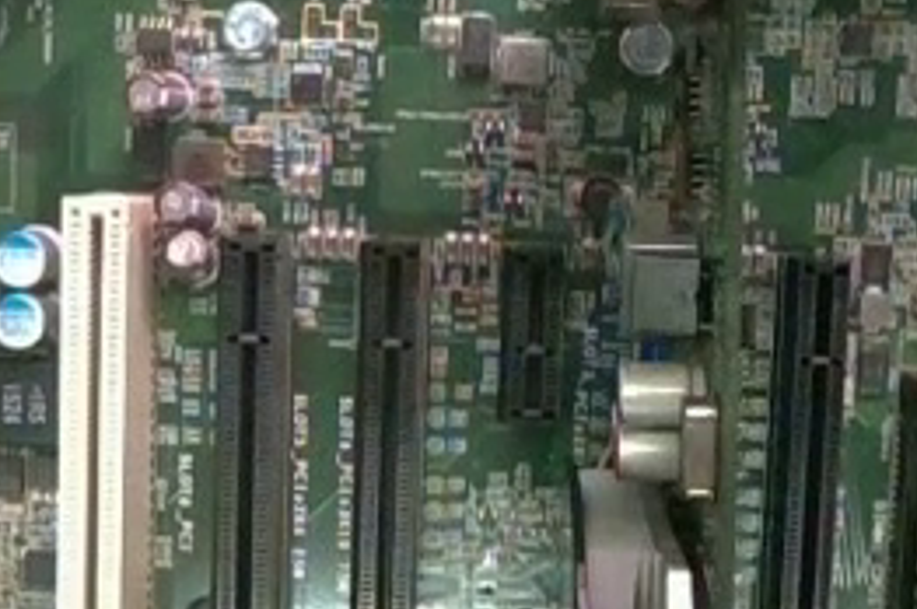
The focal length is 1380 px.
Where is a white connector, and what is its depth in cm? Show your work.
Position in the image: (103, 561)
Edges: (61, 494), (148, 495)
Span in pixels = sqrt((148 - 61)**2 + (495 - 494)**2) = 87 px
Physical span ~ 1.2 cm
Depth = focal length * physical span / span in pixels = 1380 * 1.2 / 87 = 19.0 cm
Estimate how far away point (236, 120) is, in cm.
20.3
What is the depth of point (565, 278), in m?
0.203
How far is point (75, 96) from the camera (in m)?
0.202
